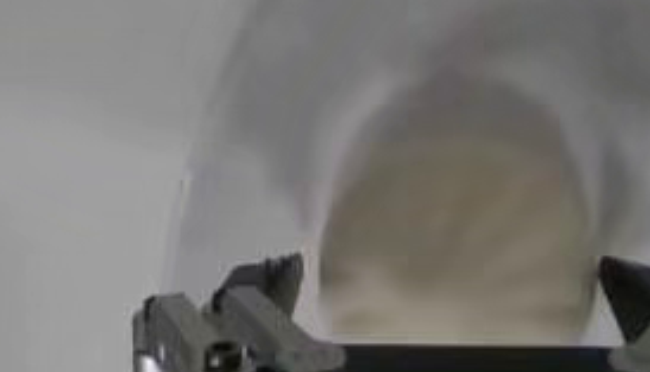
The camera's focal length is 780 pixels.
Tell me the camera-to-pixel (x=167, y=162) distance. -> ~266 mm
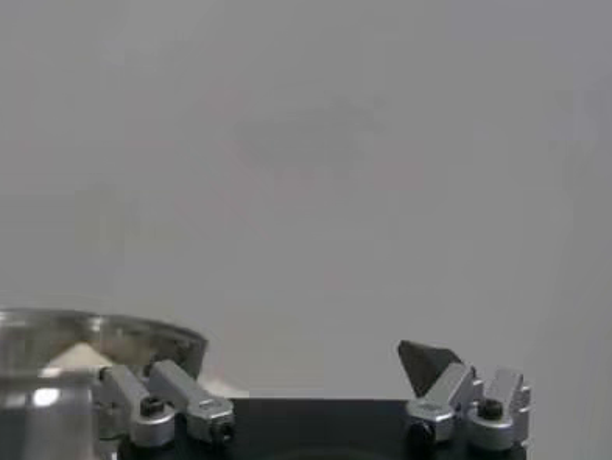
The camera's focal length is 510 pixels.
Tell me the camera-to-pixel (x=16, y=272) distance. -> ~718 mm
